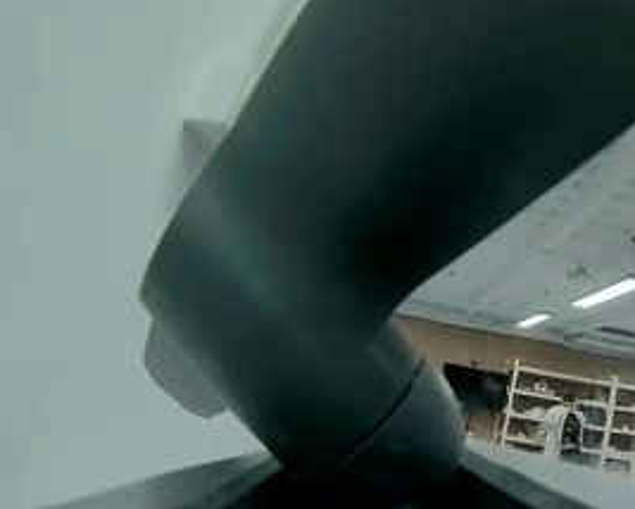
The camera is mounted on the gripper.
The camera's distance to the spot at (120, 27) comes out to 21.5 cm.
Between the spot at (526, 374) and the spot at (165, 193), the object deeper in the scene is the spot at (526, 374).
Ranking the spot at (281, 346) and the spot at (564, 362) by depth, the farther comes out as the spot at (564, 362).
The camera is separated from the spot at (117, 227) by 26.0 cm.
